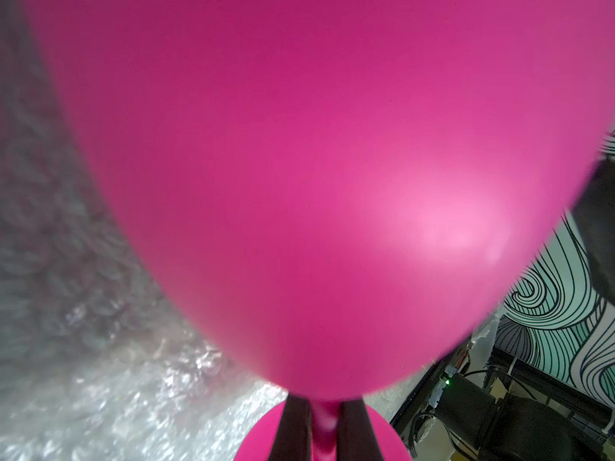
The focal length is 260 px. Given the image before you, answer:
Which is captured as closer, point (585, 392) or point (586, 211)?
point (586, 211)

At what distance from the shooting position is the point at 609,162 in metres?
0.091

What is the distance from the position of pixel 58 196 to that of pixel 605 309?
2.186ft

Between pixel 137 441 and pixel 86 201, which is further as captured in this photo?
pixel 137 441

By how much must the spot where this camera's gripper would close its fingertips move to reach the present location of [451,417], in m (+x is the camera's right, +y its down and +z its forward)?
(0.174, 0.164, 0.212)

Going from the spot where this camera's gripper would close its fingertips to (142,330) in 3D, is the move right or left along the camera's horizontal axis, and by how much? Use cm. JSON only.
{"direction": "left", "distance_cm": 6.4}

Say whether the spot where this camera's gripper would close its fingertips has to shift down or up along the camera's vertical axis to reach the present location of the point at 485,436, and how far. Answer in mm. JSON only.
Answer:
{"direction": "down", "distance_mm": 169}

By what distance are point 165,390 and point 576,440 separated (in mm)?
389

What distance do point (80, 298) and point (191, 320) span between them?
0.035 metres

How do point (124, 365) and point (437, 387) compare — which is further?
point (437, 387)

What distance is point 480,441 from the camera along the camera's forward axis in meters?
0.281

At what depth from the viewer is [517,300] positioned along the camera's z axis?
0.511 m

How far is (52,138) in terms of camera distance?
70 mm

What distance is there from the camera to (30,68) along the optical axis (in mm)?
65

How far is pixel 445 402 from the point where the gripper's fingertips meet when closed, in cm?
31.8

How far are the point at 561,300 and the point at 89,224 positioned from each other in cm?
65.6

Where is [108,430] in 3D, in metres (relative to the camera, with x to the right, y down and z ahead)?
(-0.074, 0.070, 0.098)

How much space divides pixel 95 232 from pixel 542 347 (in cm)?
74.4

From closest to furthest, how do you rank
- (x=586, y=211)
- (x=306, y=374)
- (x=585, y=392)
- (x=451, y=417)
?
(x=306, y=374)
(x=586, y=211)
(x=451, y=417)
(x=585, y=392)

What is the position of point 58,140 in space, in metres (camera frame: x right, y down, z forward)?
(-0.064, -0.022, 0.070)

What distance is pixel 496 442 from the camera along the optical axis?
273mm

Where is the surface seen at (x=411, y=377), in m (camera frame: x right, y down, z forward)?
(0.120, 0.158, 0.288)

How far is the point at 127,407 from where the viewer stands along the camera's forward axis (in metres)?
0.100

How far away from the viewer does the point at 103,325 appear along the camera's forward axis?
0.088m

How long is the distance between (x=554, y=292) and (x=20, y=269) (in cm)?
66.0

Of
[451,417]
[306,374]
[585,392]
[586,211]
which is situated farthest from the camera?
[585,392]

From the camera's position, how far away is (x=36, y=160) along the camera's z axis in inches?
2.72
